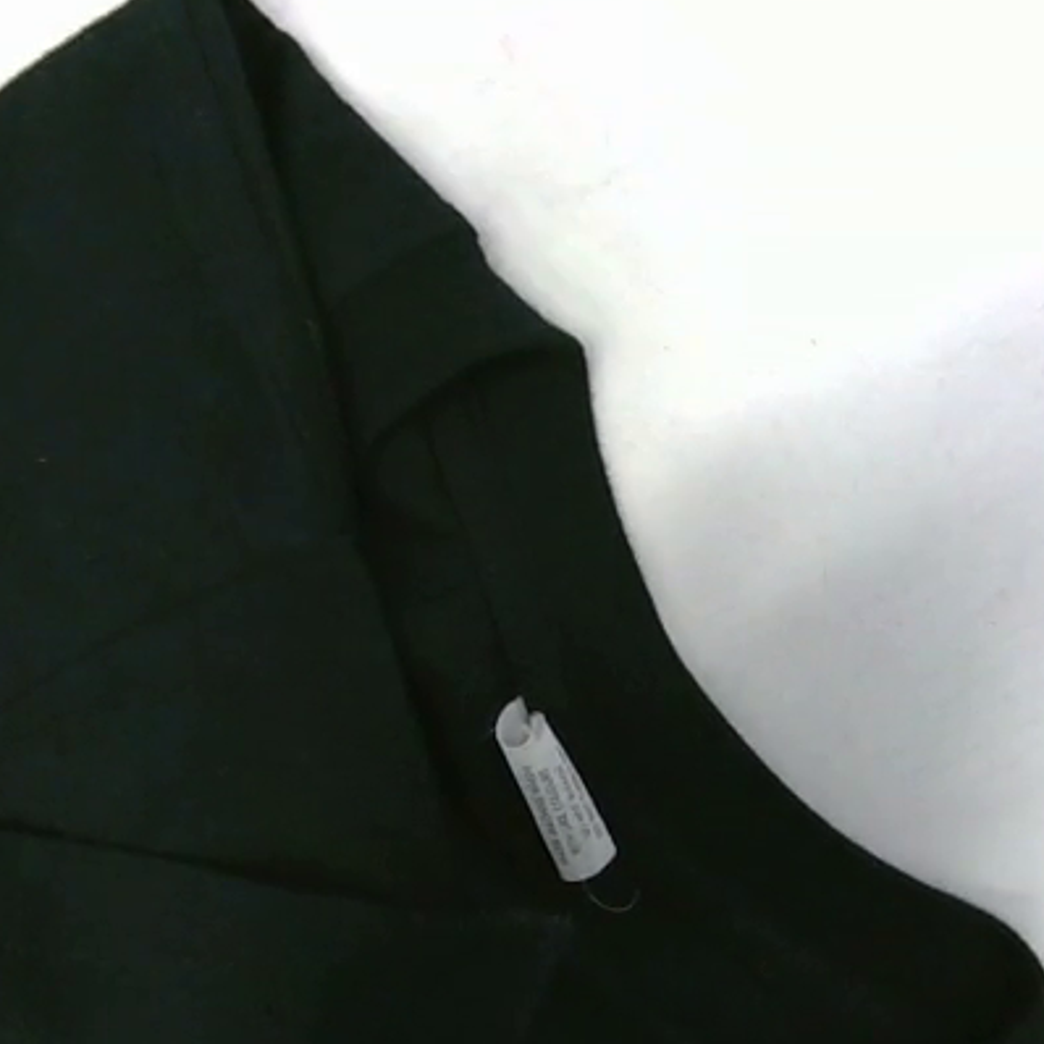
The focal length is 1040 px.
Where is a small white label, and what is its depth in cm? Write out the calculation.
Pixel: (549, 793)
Endpoints: (510, 705), (594, 874)
Apparent span = sqrt((594 - 510)**2 + (874 - 705)**2) = 189 px
True span ~ 3.1 cm
Distance = focal length * true span / apparent span = 1040 * 3.1 / 189 = 17.1 cm
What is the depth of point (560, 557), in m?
0.16
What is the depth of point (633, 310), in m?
0.15
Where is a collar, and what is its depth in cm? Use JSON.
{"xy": [622, 575], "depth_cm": 15.7}
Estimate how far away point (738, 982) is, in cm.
16.4
